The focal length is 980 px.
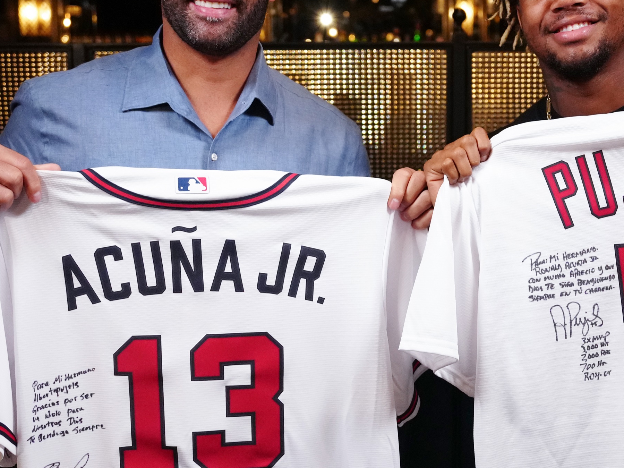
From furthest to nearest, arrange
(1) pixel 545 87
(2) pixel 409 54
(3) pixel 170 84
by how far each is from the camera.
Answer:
(2) pixel 409 54
(1) pixel 545 87
(3) pixel 170 84

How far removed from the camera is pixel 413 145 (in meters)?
2.72

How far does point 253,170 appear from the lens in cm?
173

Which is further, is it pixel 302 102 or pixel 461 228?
pixel 302 102

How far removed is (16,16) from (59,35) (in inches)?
24.6

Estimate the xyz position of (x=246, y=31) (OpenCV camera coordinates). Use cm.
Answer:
(-11, -36, 180)

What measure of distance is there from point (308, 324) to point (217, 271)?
161 millimetres

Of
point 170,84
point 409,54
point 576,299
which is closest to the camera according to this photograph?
point 576,299

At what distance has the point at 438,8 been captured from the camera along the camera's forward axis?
7633 millimetres

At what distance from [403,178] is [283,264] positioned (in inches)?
9.0

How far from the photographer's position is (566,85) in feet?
5.59

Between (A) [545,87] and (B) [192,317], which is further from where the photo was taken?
(A) [545,87]

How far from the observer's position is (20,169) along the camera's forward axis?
1512mm

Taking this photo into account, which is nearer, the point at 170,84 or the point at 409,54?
the point at 170,84

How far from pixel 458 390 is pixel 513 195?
675 mm

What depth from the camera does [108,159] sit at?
69.9 inches

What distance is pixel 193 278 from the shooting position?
1534mm

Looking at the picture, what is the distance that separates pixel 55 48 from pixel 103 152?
1.14 m

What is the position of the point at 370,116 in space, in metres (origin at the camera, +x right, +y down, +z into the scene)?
(0.16, -0.32, 2.72)

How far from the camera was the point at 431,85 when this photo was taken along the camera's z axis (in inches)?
106

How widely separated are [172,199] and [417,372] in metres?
0.50

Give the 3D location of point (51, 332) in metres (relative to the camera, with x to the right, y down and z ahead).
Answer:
(-0.39, 0.15, 1.54)

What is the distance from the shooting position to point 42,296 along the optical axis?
154cm
